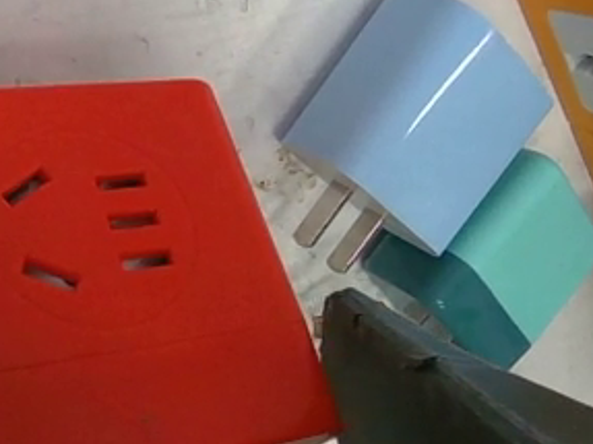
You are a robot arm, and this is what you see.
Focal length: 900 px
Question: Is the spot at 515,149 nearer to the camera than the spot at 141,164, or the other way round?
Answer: the spot at 141,164

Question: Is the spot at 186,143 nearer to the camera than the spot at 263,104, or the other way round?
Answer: the spot at 186,143

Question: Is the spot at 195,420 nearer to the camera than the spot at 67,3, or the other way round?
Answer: the spot at 195,420

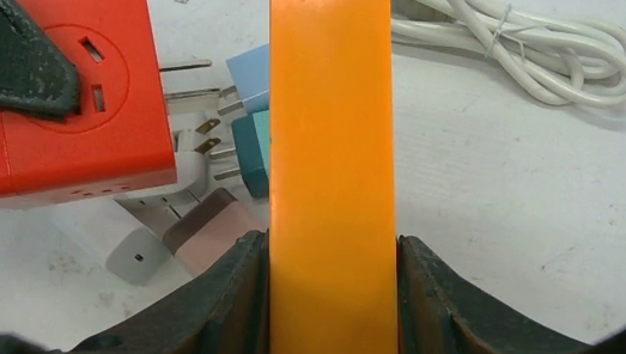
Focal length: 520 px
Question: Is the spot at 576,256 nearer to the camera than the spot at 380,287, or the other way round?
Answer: the spot at 380,287

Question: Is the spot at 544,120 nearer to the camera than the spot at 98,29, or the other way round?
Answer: the spot at 98,29

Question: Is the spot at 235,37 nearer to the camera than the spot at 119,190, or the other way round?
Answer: the spot at 119,190

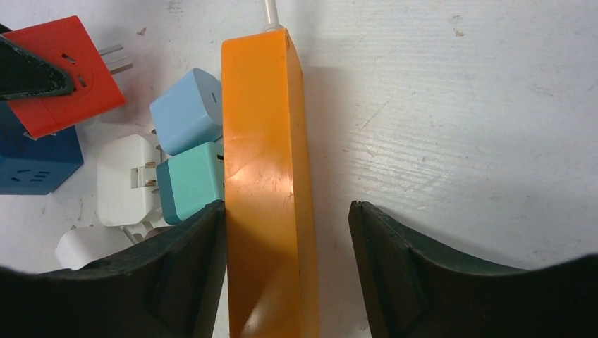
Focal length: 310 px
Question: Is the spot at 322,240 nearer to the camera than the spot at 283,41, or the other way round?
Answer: the spot at 283,41

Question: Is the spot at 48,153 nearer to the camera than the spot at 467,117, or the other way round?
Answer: the spot at 467,117

